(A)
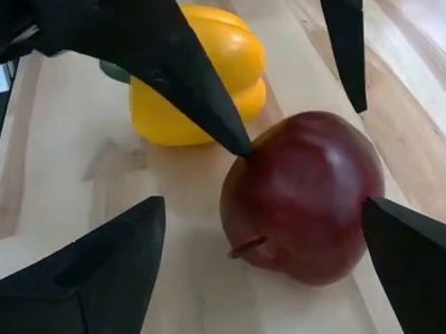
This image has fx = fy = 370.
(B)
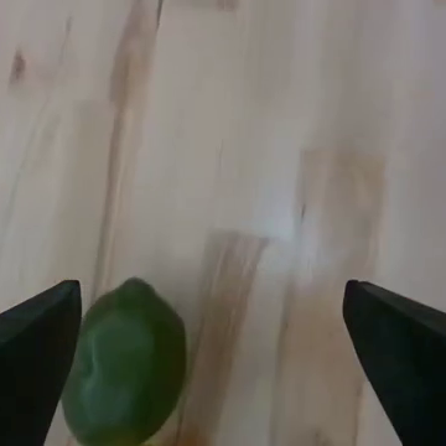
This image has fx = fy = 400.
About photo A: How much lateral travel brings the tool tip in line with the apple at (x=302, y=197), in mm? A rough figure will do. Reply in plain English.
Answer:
To be in line with the apple at (x=302, y=197), the fingertips should slide 13 mm right.
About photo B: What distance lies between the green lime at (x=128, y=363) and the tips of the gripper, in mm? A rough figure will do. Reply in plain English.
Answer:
Measured from the fingertips, the green lime at (x=128, y=363) is 75 mm away.
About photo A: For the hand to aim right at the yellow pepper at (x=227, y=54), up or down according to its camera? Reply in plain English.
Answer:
To point right at the yellow pepper at (x=227, y=54), the image-frame shift for the gripper is up.
